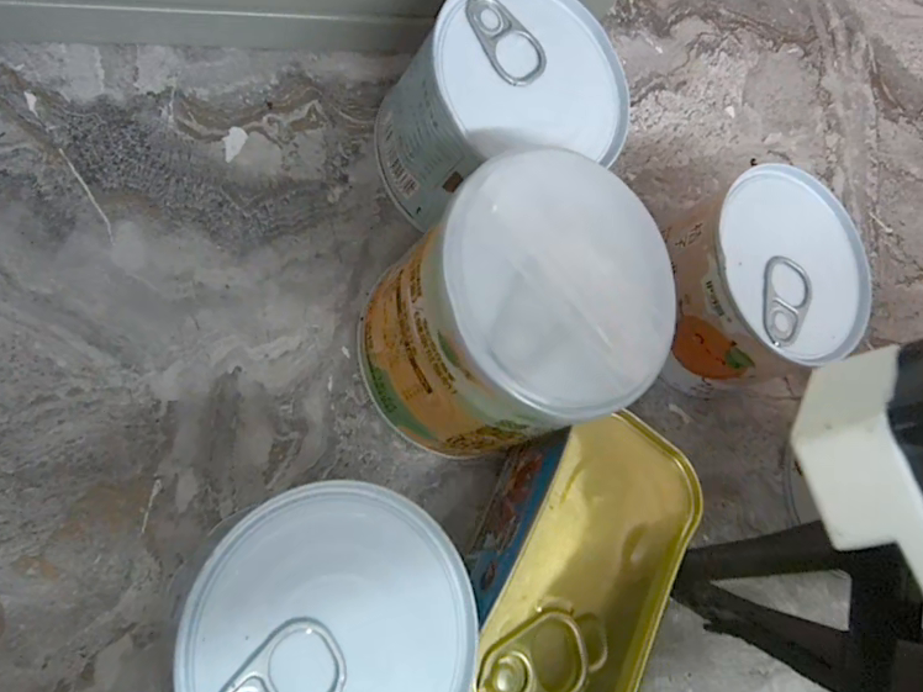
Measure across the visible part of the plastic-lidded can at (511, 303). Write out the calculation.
Real span ≈ 6.9 cm
Edge pixels: (470, 177), (552, 430)
Span in the image = √((552 - 470)² + (430 - 177)²) = 266 px
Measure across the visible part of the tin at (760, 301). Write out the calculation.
Real span ≈ 6.8 cm
Edge pixels: (732, 182), (778, 373)
Span in the image = √((778 - 732)² + (373 - 182)²) = 196 px
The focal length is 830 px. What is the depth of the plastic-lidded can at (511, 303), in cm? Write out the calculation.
Depth = focal length · real span / span in the image = 830 · 6.9 / 266 = 21.5 cm
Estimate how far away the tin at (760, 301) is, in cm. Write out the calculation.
Depth = focal length · real span / span in the image = 830 · 6.8 / 196 = 28.8 cm
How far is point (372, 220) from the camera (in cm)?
30.7
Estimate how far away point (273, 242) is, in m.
0.288
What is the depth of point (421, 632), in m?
0.216
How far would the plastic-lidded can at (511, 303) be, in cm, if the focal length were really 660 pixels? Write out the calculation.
Depth = focal length · real span / span in the image = 660 · 6.9 / 266 = 17.1 cm
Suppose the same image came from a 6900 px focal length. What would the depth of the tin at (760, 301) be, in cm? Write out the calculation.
Depth = focal length · real span / span in the image = 6900 · 6.8 / 196 = 239.4 cm
